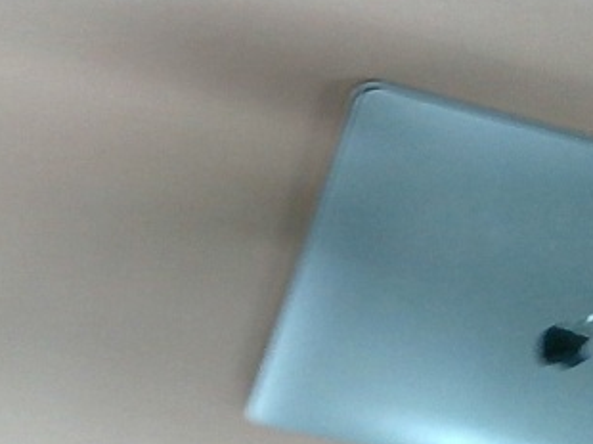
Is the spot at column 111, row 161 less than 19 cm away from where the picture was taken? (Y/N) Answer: N
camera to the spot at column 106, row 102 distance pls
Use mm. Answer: Around 353 mm.
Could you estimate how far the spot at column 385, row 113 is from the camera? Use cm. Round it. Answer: The camera is 37 cm from the spot at column 385, row 113.
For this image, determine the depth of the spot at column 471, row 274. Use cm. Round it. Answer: The camera is 41 cm from the spot at column 471, row 274.
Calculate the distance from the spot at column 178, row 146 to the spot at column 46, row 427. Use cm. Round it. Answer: Best guess: 20 cm.
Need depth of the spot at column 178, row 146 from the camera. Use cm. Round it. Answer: Close to 37 cm.
